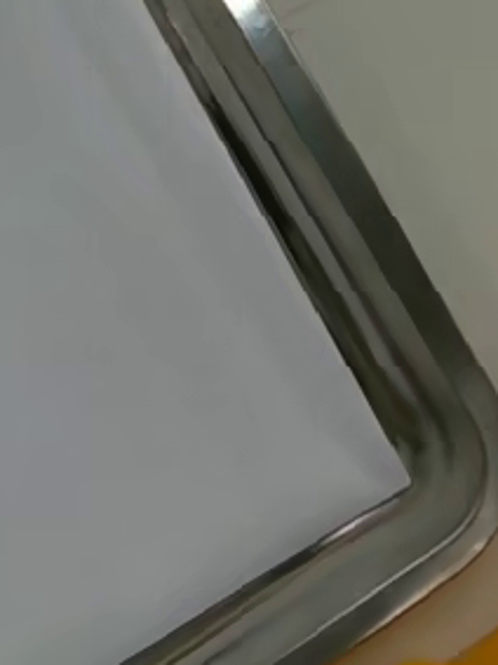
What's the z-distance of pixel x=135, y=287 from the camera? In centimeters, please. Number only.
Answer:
29.1
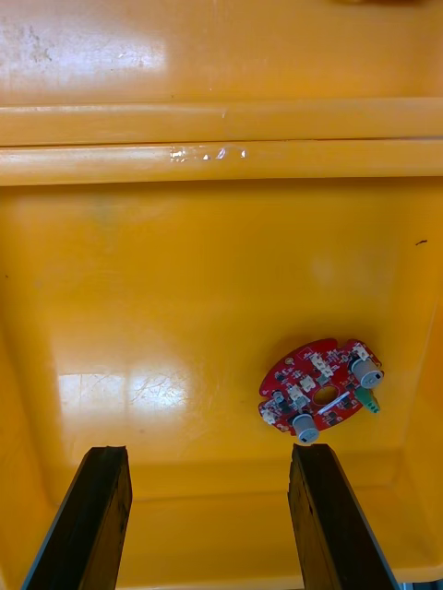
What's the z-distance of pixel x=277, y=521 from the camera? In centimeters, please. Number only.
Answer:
28.3
